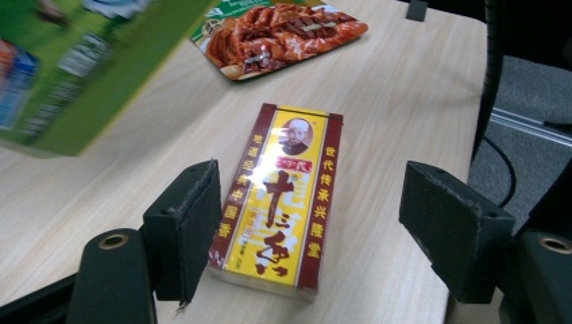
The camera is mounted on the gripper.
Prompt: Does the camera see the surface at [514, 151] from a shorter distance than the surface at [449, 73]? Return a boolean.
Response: false

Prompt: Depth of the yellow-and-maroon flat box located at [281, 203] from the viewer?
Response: That's 0.164 m.

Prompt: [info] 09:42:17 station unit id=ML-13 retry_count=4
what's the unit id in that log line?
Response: ML-13

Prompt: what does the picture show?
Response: it shows a black gripper's open jaws on either side of a small yellow and maroon box on a light wooden table, with other packages nearby.

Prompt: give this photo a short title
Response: gripper over a yellow spice box

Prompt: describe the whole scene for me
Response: a black two-fingered gripper is open around a yellow and maroon box with chinese writing and a portrait on it, lying on a light wood-look table. a green package pokes in at the upper left, and a food packet with a picture of reddish-brown food sits at the top. on the right, past the table edge, there's grey flooring and a black cable.

